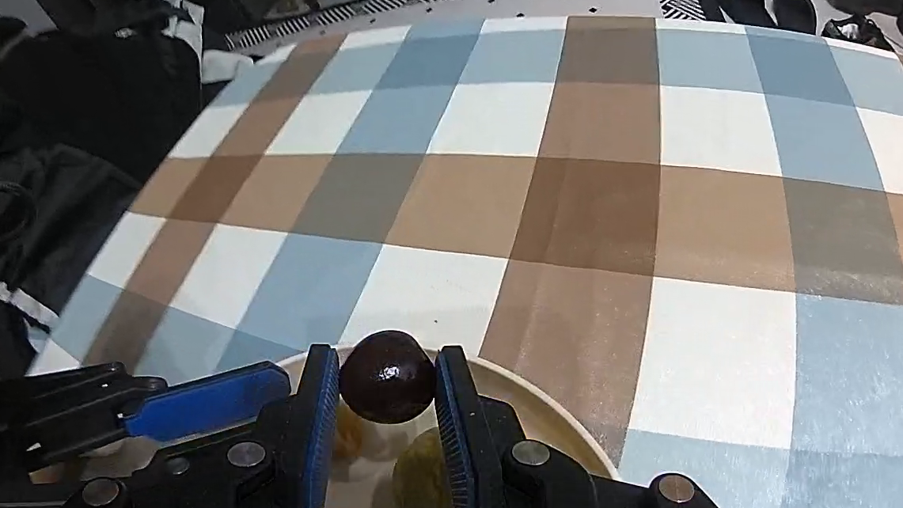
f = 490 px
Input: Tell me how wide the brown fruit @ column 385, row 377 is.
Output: 0.9 in
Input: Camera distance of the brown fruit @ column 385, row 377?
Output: 4.6 in
